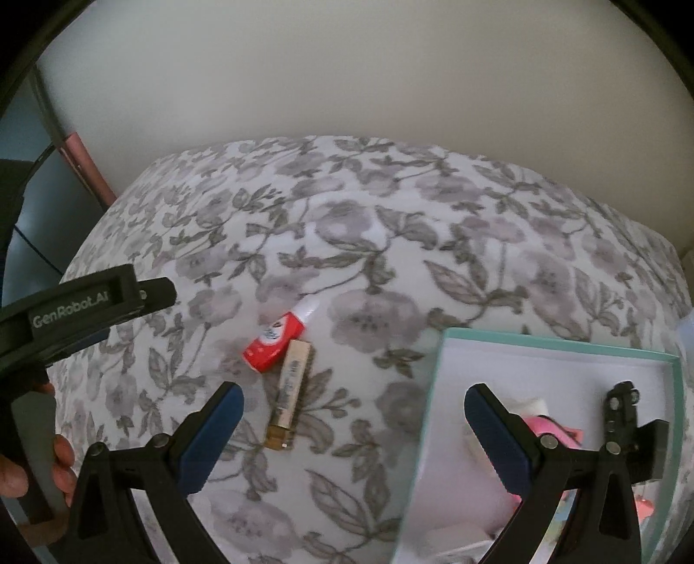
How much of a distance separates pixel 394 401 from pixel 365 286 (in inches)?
3.85

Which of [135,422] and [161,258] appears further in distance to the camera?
[161,258]

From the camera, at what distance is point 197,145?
50.3 centimetres

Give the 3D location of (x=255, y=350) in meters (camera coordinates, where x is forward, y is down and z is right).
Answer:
(0.190, 0.034, -0.072)

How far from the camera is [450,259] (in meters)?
0.228

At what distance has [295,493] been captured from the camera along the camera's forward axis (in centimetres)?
15.4

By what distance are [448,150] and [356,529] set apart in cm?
43.6

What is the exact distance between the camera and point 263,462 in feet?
0.548

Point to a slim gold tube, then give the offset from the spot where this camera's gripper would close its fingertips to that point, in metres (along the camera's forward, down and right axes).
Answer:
(289, 391), offset (0.043, 0.022, -0.043)

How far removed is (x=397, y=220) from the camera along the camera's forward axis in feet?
0.789

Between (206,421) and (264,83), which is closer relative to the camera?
(206,421)

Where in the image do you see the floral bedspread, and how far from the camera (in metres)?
(389,242), 0.245 metres

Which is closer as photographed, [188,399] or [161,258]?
[188,399]

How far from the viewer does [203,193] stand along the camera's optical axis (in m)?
0.360

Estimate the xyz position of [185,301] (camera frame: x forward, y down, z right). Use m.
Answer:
(0.249, -0.005, -0.180)

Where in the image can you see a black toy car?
(620, 415)

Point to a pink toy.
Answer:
(548, 430)

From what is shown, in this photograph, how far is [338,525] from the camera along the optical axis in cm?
13.9

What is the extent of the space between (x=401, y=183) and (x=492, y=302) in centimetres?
17.6

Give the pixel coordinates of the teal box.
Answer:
(438, 391)

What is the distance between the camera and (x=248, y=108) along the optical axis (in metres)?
0.394
